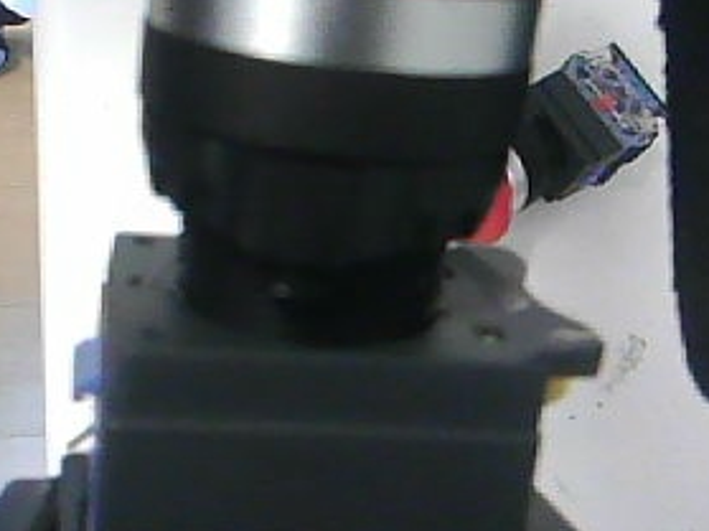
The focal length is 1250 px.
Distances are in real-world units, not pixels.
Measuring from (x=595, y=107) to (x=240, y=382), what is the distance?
0.327 meters

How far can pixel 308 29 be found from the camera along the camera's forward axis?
3.34 inches

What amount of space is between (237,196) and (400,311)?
0.016m

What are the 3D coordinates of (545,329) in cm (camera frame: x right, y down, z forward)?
(1.5, 0.5, 10.1)

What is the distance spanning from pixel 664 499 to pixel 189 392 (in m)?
0.321

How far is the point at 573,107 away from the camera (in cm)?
39.9

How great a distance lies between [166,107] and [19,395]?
0.967m

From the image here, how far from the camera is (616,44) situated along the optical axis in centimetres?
41.8

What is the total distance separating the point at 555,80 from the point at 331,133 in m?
0.320

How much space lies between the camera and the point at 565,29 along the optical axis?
0.440m

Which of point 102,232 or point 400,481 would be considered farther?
point 102,232

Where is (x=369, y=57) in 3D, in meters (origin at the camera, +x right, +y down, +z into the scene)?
(0.001, -0.014, 0.086)

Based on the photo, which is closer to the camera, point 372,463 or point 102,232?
point 372,463

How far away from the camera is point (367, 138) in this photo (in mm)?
88

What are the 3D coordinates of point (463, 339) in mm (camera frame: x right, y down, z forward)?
(8, 6, 98)

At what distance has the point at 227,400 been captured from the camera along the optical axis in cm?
9.1

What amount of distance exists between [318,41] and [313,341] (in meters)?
0.023

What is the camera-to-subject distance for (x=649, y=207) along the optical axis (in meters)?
0.425

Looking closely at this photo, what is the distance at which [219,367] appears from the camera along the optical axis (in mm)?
90

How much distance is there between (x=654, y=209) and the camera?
1.395 ft

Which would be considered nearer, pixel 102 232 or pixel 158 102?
pixel 158 102
